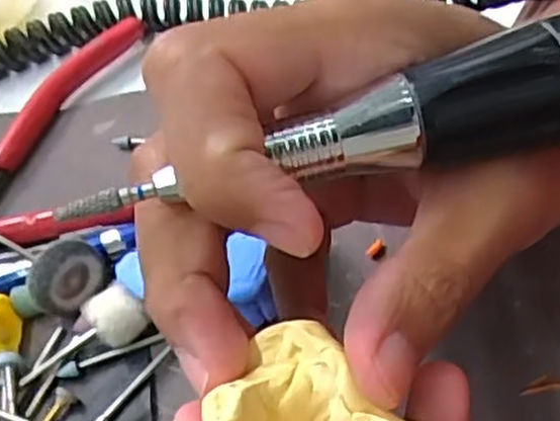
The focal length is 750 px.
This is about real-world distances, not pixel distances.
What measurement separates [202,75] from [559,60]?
0.069 metres

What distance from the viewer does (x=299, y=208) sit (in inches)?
5.49

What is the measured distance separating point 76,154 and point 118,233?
0.053m

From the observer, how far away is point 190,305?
0.491 ft

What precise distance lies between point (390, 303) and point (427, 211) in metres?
0.028

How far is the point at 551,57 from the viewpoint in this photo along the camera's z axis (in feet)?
0.483

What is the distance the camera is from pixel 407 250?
15.3 cm

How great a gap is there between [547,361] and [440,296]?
0.272 feet

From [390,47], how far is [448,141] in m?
0.023

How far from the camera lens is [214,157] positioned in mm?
137

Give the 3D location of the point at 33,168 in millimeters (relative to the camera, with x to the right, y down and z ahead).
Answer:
(-87, -14, 293)

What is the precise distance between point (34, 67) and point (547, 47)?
0.238 meters

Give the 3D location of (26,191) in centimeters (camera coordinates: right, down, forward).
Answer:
(-8.8, -0.5, 28.6)

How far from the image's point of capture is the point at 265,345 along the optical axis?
15.6 centimetres

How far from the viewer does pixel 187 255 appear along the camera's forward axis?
15.4 cm

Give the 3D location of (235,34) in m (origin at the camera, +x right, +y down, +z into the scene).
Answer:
(-0.007, -0.032, 0.145)

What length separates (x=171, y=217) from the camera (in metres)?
0.157

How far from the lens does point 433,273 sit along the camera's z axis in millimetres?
149
